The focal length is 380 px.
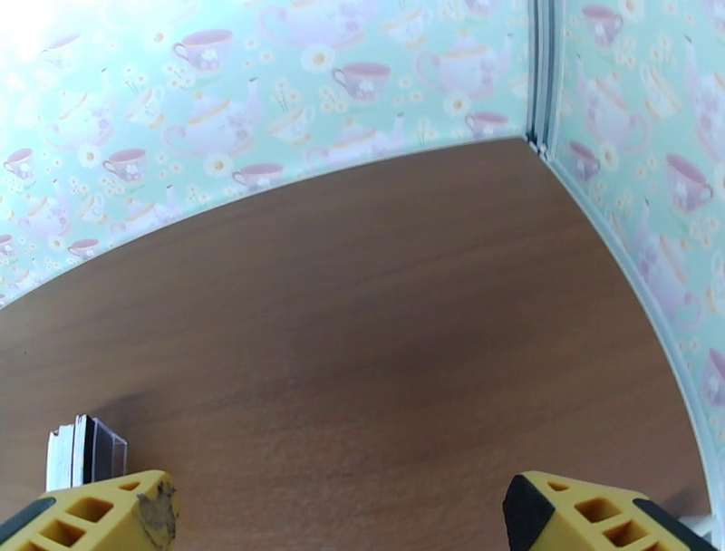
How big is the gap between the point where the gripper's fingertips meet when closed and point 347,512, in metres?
0.18

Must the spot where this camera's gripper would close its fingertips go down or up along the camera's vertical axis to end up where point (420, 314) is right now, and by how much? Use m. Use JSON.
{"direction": "up", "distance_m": 0.035}

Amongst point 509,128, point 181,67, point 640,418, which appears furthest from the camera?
point 509,128

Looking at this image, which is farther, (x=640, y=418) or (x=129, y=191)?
(x=129, y=191)

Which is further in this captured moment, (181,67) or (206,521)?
(181,67)

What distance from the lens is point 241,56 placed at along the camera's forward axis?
347 millimetres

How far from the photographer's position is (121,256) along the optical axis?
44.3cm

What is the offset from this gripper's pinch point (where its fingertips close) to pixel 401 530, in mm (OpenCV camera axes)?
(27, 113, 139)

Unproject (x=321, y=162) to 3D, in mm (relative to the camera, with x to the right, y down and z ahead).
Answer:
(-50, -183, 489)

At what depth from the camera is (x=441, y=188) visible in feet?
1.35

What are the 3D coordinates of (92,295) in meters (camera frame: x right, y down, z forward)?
(-0.354, -0.004, 0.413)

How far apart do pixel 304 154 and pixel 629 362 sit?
1.463 ft

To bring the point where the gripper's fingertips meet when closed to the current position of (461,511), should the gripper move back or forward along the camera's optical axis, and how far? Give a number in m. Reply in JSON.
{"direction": "forward", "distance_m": 0.141}

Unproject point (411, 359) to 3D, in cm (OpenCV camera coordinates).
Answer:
(4.3, 4.8, 30.3)

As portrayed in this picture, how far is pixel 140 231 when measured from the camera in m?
0.51

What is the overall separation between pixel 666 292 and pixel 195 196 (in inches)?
24.11

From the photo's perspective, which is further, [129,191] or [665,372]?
[129,191]

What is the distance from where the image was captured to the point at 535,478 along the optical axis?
0.08 meters

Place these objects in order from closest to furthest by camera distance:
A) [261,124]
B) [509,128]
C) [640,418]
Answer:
[640,418] → [261,124] → [509,128]

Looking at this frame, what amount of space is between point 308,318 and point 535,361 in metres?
0.20

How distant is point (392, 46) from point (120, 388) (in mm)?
484

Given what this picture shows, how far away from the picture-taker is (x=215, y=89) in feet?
1.22

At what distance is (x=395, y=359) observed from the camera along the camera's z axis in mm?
305

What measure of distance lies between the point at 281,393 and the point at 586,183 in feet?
1.50

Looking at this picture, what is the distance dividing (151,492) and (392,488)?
211mm

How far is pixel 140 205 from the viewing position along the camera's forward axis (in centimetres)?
47.0

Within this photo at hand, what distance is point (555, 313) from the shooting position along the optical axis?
305mm
